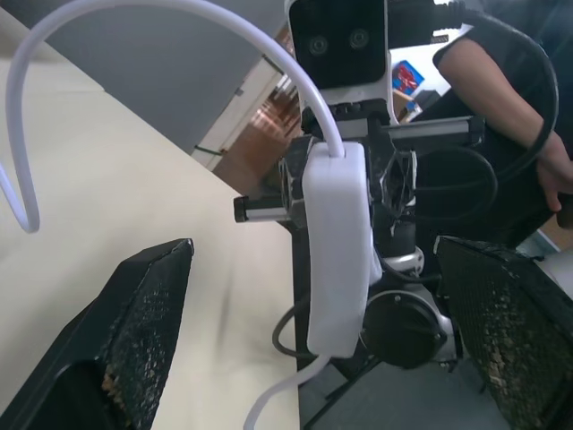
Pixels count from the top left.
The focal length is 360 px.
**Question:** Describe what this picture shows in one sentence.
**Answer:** A slim white plastic box with white cords at both ends is seen between two black gripper fingers, with a pale tabletop, robotic equipment and a person's arm behind it.

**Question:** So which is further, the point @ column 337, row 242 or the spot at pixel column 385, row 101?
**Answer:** The spot at pixel column 385, row 101.

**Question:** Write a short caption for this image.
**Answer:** White cable box between gripper fingers

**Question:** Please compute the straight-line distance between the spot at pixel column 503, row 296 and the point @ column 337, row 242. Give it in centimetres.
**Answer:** 3.7 cm.

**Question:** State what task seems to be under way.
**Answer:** A gripper seems to be positioned to handle a white box on a cord.

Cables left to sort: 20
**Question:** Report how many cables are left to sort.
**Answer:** 20 cables

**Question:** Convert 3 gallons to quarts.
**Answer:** 3 gallons is equal to 12 quarts.

